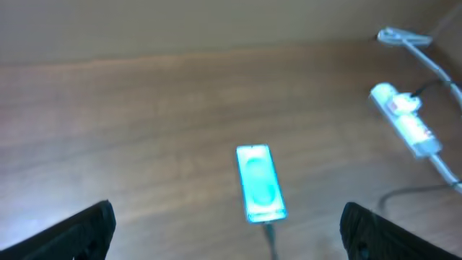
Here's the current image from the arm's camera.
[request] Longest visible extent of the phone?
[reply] 146 mm.
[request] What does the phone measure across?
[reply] 70 mm.
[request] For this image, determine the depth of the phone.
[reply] 425 mm.
